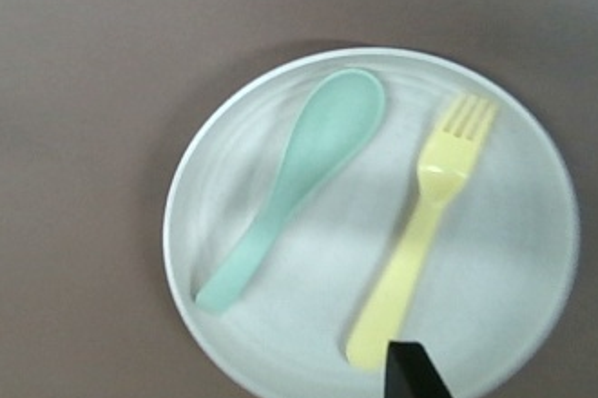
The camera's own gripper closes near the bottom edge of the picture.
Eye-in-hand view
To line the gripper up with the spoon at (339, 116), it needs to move 7 centimetres to the right.
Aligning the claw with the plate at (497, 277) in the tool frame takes 15 centimetres to the right and 4 centimetres down.
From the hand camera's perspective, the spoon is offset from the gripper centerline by 5 centimetres up.
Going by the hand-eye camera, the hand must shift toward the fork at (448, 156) up.
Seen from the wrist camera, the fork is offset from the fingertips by 12 centimetres to the right.
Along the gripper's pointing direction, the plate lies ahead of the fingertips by 20 centimetres.
